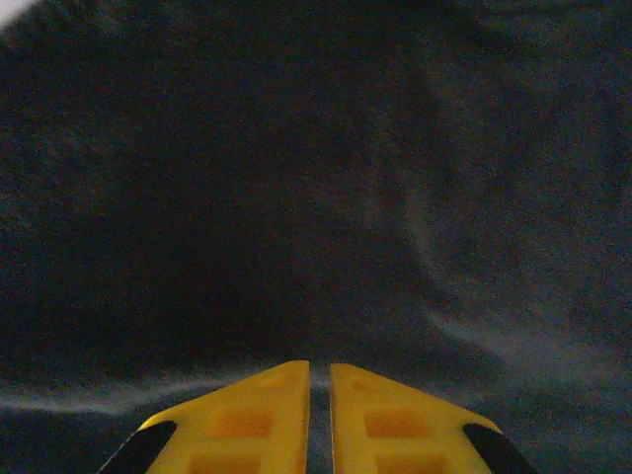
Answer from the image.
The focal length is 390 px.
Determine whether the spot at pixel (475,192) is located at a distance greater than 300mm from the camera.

No

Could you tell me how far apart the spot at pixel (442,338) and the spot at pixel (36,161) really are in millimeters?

125mm

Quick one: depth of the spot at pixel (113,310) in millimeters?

97mm

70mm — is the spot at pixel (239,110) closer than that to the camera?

No

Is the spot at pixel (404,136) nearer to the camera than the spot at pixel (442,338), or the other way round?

The spot at pixel (404,136)

